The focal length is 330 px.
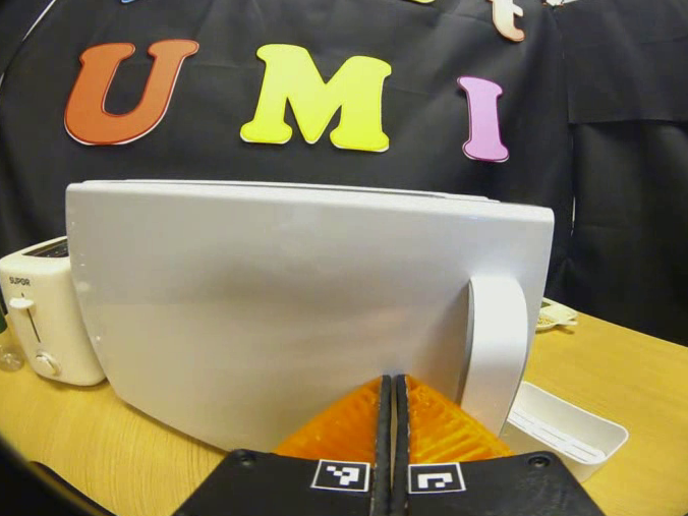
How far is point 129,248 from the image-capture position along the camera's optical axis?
0.463ft

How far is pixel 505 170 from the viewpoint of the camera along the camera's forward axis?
0.78 metres

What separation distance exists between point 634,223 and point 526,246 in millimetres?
1015

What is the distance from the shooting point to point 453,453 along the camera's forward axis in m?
0.08

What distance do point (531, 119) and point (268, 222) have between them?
973 mm

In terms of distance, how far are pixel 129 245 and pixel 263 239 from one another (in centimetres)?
7.8

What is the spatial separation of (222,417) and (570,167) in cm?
112.1

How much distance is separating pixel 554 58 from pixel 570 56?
68mm

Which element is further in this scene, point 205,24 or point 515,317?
point 205,24

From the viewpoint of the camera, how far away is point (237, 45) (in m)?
0.55

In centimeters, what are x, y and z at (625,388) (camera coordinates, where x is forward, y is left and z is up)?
(25.8, -33.0, -19.8)

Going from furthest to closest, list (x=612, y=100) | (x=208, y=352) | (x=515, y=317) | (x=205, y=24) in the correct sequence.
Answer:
(x=612, y=100) → (x=205, y=24) → (x=208, y=352) → (x=515, y=317)

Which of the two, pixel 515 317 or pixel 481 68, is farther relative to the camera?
pixel 481 68

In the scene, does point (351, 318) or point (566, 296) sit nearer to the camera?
point (351, 318)

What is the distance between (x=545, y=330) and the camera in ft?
1.49

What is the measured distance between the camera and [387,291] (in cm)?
13.3

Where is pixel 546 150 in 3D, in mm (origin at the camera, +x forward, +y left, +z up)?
(790, -598, 368)

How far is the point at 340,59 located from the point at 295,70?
0.12m

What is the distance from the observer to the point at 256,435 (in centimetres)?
16.7

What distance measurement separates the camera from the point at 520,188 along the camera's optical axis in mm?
799

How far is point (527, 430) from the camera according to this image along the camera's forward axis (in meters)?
0.20

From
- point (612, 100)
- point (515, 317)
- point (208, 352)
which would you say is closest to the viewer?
point (515, 317)

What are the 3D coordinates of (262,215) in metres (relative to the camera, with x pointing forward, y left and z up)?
(0.130, 0.034, 0.019)
